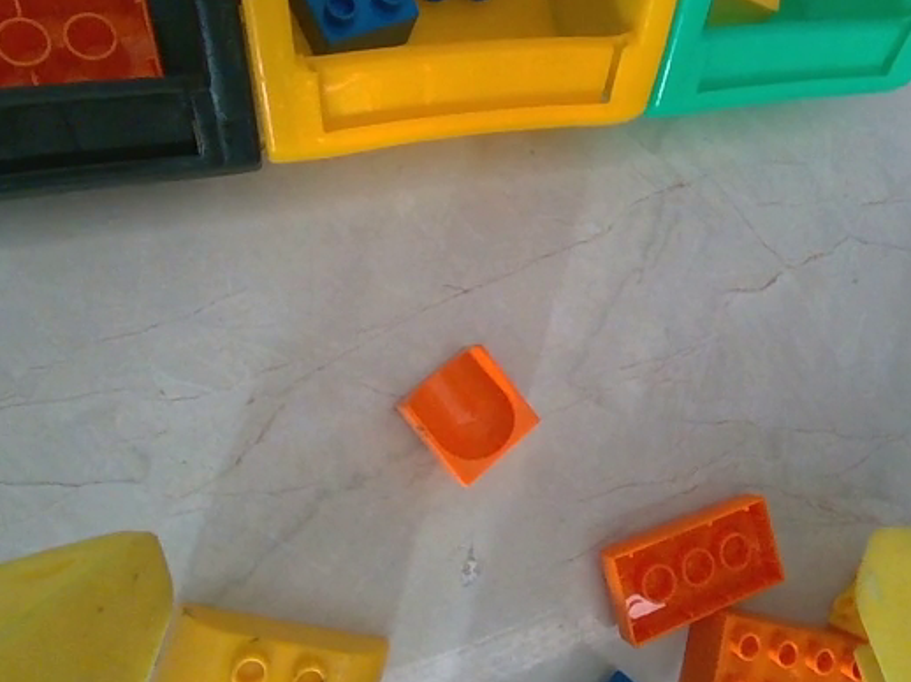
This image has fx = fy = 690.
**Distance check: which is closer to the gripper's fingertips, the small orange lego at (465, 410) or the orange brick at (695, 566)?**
small orange lego

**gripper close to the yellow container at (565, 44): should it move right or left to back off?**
left

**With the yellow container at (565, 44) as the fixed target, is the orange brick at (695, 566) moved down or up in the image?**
up

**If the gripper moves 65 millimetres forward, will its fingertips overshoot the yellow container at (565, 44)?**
No

